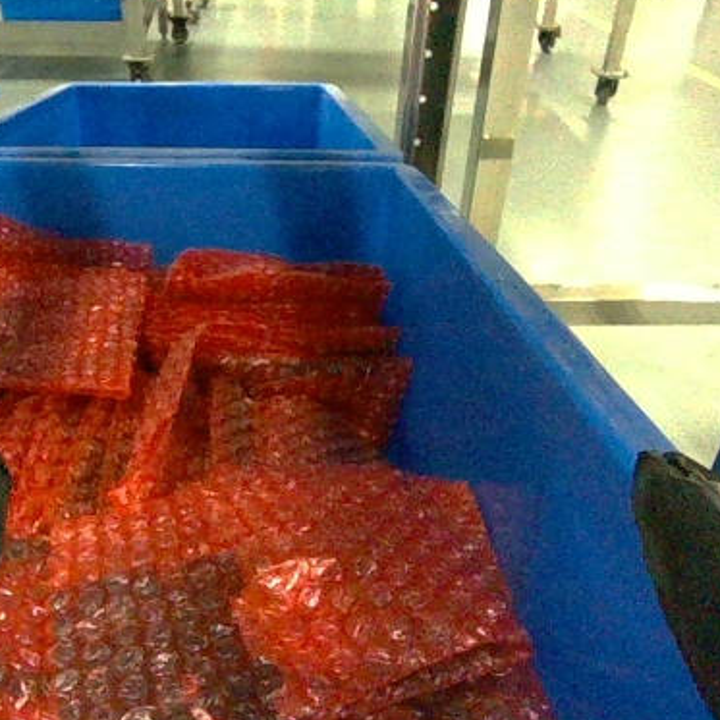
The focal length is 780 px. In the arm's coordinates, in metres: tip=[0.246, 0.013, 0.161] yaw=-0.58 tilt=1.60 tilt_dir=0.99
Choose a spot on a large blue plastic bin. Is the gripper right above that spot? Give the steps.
Large blue plastic bin: pixel (527, 410)
Spot straight below the gripper: below the picture
Gap right in the picture ≈ 0.085 m
Gap up in the picture ≈ 0.138 m
Picture right, in the arm's axes = (cos(yaw), sin(yaw)) = (cos(-0.58), sin(-0.58)) = (0.836, -0.548)
Picture up, in the arm's axes = (-sin(yaw), cos(yaw)) = (0.548, 0.836)
Move = gap right × picture right + gap up × picture up = 0.085 × (0.836, -0.548) + 0.138 × (0.548, 0.836) = (0.147, 0.069) m
New position = tip + move = (0.246, 0.013) + (0.147, 0.069) = (0.393, 0.082) m
Length of the move = √(0.147² + 0.069²) = 0.162 m
Lined up (within 0.02 m)? 0.162 ≥ 0.02, so no
